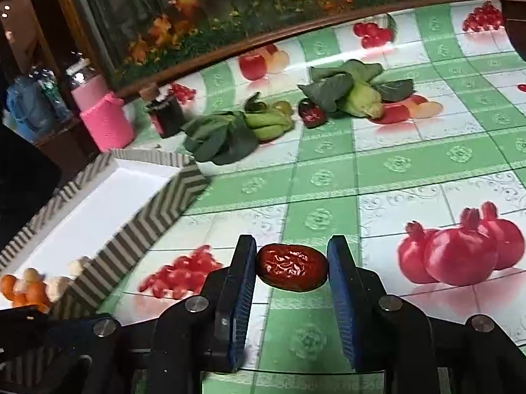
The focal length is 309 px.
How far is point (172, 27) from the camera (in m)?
1.153
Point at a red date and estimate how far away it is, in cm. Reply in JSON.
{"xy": [292, 268], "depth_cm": 10.8}
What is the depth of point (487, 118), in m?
0.269
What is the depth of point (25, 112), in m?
1.145
